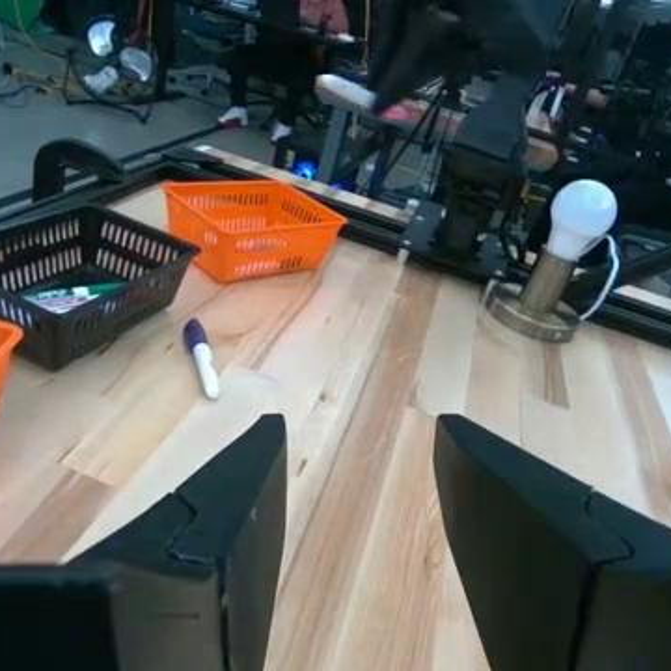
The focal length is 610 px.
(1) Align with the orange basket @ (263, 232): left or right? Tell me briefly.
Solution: The lateral correction needed for the orange basket @ (263, 232) is to the left.
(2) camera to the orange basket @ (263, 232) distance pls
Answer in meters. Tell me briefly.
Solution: Measured from the camera, the orange basket @ (263, 232) is 0.532 metres away.
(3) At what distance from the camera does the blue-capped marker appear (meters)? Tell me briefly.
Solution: The blue-capped marker sits 0.449 metres from the camera.
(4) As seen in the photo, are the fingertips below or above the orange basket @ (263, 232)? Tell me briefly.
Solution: In the photo, the fingertips are below the orange basket @ (263, 232).
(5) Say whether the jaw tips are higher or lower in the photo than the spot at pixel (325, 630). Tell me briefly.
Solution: In the photo, the jaw tips appear higher than the spot at pixel (325, 630).
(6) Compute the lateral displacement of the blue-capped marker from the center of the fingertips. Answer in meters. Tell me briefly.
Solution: The off-center distance of the blue-capped marker from the gripper centerline is 0.099 metres left.
